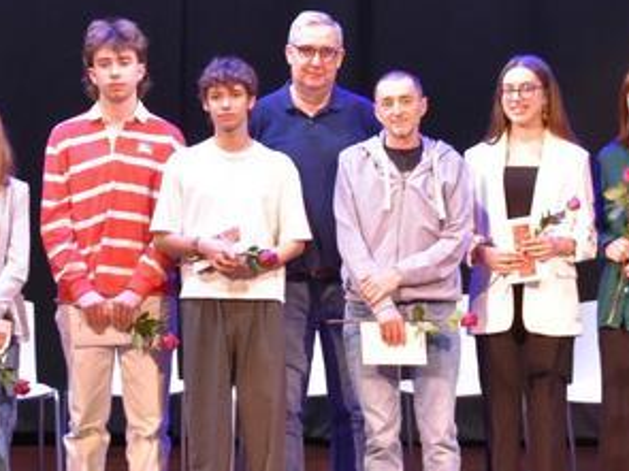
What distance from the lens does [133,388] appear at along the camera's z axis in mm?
7200

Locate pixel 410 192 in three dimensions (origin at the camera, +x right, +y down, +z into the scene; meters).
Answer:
(0.30, -0.13, 7.20)

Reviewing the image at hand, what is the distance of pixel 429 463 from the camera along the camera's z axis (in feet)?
23.9

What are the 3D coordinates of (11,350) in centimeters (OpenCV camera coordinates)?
(-103, 39, 772)

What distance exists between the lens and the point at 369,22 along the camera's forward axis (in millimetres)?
10971

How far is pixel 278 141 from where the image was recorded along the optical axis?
24.9 ft

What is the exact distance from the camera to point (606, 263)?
7551mm

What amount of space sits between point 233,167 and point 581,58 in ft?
13.4

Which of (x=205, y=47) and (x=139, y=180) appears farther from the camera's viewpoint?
(x=205, y=47)

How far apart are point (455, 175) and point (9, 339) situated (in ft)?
5.00

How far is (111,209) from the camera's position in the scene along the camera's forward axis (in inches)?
283

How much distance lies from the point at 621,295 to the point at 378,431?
942 mm

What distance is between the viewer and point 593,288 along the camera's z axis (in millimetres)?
11008

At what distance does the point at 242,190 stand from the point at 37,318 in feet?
14.3

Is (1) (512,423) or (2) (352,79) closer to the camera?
(1) (512,423)

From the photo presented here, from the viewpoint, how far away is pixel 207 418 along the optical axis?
23.4ft

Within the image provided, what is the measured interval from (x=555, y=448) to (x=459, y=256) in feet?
2.31

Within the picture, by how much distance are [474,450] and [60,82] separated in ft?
8.91

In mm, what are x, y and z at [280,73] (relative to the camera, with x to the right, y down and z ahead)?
(-163, -773, 10896)

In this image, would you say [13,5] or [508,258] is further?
[13,5]

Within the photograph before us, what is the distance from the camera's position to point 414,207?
7.21 metres
